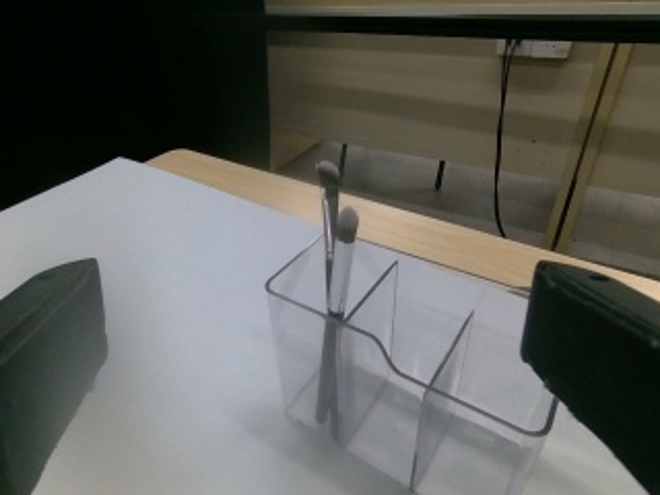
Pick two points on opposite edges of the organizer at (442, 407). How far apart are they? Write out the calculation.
Real size ~ 11.1 cm
Edge pixels: (372, 464), (438, 266)
Size in pixels = sqrt((438 - 372)**2 + (464 - 266)**2) = 209 px
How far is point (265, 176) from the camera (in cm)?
59.7
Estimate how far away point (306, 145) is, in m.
2.180
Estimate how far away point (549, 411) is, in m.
0.167
